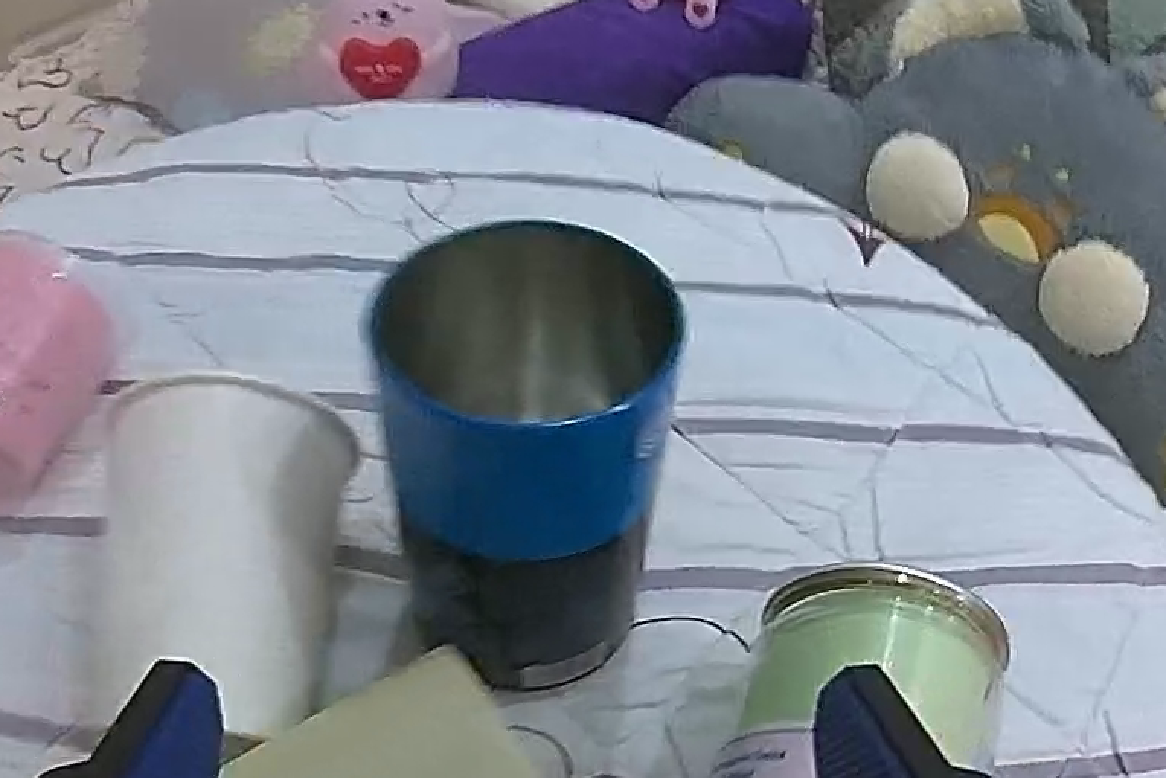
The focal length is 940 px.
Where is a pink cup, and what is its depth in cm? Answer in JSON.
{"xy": [26, 330], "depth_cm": 26.1}
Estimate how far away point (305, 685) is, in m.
0.214
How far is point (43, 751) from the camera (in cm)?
22.6
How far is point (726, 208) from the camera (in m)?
0.385
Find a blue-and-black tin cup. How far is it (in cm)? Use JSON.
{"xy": [526, 350], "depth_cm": 20.6}
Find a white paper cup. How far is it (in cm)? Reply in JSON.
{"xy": [229, 473], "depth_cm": 21.5}
